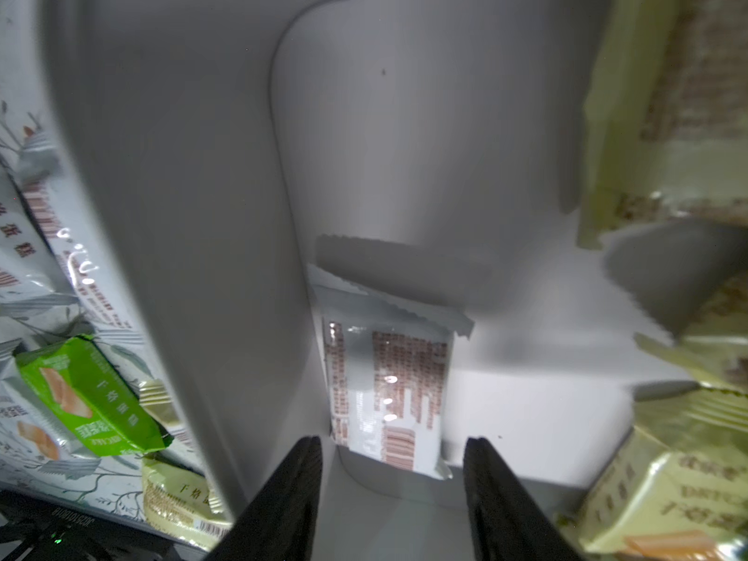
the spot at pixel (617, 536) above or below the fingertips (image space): below
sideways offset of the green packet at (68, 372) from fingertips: 16.1 cm to the left
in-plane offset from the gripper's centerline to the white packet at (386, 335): 0.4 cm to the left, then 3.0 cm up
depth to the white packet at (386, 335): 9.4 cm
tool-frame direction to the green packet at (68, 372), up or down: down
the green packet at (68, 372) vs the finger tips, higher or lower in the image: higher
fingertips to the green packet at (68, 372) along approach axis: 5.3 cm
